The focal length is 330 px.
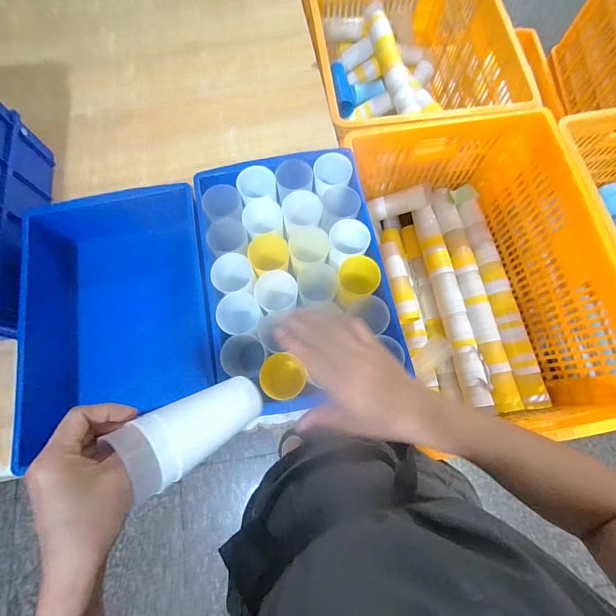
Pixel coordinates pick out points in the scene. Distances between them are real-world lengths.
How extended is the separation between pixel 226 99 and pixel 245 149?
14.8 cm

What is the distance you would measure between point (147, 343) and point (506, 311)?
0.806m

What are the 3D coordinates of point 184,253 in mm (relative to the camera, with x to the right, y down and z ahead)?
(-227, -100, 608)

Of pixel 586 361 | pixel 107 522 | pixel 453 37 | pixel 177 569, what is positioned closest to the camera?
pixel 107 522

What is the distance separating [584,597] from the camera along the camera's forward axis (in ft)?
0.577

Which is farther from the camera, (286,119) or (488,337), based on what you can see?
(488,337)

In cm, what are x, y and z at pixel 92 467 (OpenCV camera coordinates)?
(-16.5, 12.2, 25.3)

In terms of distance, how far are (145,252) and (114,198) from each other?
10.3 cm

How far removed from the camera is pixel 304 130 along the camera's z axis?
715mm

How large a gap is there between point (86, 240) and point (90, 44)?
0.631 m

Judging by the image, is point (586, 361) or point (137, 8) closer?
point (586, 361)

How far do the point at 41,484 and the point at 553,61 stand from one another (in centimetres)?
193.8

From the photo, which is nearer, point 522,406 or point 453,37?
point 522,406

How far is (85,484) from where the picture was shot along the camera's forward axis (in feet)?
0.781

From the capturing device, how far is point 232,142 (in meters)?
0.707

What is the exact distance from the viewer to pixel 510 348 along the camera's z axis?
2.622 feet

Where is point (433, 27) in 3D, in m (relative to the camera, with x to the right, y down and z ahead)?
(0.449, -0.999, 1.175)

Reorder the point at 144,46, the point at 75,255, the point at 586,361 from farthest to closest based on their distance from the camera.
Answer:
the point at 144,46 → the point at 586,361 → the point at 75,255

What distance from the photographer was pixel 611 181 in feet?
3.163

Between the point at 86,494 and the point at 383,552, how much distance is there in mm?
221

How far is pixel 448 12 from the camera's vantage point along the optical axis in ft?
3.434

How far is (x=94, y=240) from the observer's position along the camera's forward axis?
1.967ft

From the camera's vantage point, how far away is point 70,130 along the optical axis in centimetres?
73.6
